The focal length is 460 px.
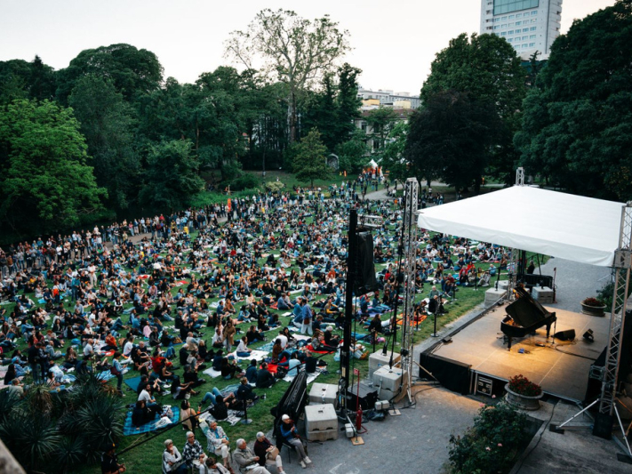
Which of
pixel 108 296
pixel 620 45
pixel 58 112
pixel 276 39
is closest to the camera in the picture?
pixel 108 296

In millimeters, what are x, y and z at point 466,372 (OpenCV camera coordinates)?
(3790, 3409, 11661)

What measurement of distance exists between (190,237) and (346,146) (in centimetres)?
3118

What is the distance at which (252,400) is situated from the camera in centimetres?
1133

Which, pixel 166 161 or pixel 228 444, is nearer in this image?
pixel 228 444

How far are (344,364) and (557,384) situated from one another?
17.3 ft

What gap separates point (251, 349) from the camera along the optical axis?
1480 centimetres

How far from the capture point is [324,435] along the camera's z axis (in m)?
9.88

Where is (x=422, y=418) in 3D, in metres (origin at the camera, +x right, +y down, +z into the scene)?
(2.45, 4.17, 10.64)

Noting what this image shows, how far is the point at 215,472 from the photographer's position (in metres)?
8.16

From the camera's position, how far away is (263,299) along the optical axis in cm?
1872

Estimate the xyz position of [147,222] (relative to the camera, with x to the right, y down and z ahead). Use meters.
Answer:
(-12.44, -1.05, 34.04)

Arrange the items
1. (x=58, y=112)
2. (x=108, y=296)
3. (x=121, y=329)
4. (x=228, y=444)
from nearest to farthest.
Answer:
(x=228, y=444) → (x=121, y=329) → (x=108, y=296) → (x=58, y=112)

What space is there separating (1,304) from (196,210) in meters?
19.4

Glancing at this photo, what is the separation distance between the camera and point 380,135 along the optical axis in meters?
64.6

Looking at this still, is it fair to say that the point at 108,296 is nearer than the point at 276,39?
Yes

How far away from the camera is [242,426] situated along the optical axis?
10486mm

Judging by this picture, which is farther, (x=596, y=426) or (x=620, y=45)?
(x=620, y=45)

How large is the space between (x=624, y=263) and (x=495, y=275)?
13.9 metres

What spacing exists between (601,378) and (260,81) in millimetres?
54674

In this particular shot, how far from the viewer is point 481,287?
21197 millimetres

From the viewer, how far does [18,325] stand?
54.0 feet

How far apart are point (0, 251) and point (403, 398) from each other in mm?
22863
